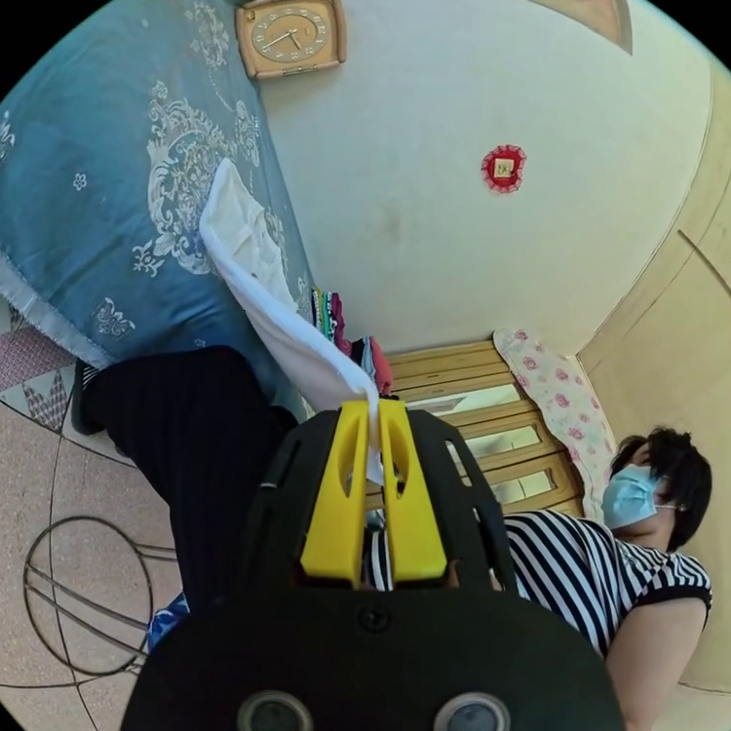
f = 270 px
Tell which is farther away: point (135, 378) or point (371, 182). Point (371, 182)
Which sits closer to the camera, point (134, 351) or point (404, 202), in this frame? Point (134, 351)
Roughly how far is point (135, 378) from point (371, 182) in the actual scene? Approximately 1.22 m
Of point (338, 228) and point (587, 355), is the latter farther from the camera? Yes
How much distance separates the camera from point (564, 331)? Approximately 2.31 m
